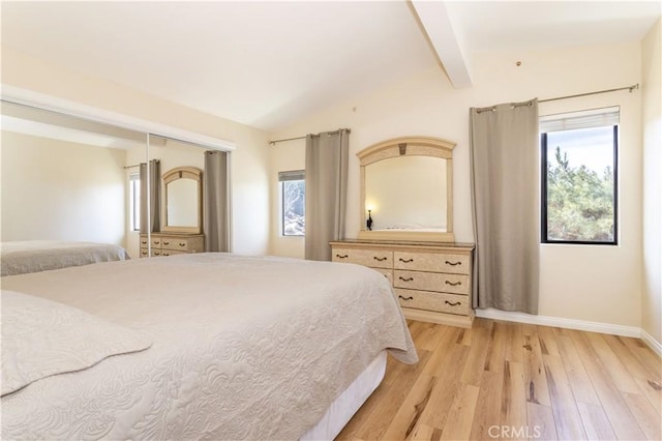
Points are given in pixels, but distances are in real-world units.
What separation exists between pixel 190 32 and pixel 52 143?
1397 mm

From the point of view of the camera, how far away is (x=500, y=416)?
175 cm

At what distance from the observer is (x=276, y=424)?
110 cm

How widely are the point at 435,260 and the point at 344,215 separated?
134 centimetres

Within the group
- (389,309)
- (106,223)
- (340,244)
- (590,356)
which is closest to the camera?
(389,309)

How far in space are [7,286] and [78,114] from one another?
5.56 feet

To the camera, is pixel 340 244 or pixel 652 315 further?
pixel 340 244

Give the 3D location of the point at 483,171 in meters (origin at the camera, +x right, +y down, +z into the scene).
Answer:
(1.58, -0.51, 3.36)

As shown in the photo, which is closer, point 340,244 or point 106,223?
point 106,223

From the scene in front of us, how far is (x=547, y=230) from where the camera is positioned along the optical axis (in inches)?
128

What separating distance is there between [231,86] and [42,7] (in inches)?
59.6

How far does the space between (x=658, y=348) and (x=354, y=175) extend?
3.19 m

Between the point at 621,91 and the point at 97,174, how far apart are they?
15.4 ft

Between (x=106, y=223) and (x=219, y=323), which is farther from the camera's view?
(x=106, y=223)

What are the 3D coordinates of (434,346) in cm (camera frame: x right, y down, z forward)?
(87, 105, 271)

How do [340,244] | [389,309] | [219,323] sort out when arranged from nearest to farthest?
[219,323]
[389,309]
[340,244]

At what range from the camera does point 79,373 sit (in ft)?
2.31

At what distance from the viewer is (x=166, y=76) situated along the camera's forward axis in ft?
9.55

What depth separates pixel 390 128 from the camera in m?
3.96

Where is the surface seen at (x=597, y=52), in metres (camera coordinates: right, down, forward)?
(2.43, -1.53, 2.96)

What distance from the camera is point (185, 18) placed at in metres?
2.33

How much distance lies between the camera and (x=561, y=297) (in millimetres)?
3146

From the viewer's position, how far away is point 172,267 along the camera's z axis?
2.03 m
